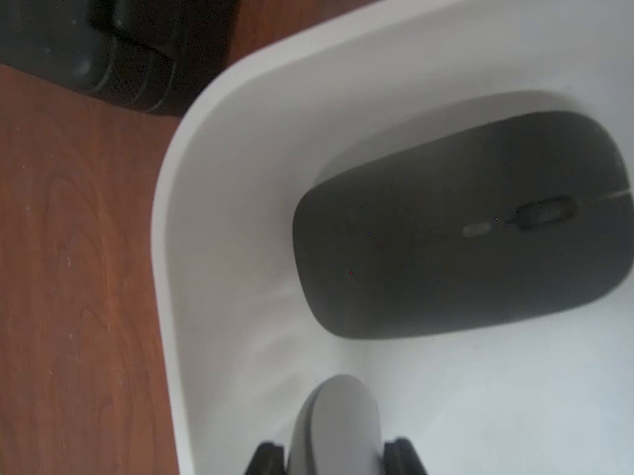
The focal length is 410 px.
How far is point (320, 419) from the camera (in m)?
0.078
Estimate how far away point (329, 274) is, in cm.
15.1
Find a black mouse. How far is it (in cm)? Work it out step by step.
Position in the image: (481, 229)
Edges: (298, 272), (629, 191)
Apparent size = √((629 - 298)² + (272 - 191)²) = 341 px
Actual size ≈ 10.9 cm
Depth = focal length × actual size / apparent size = 410 × 10.9 / 341 = 13.1 cm
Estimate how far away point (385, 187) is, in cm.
13.8
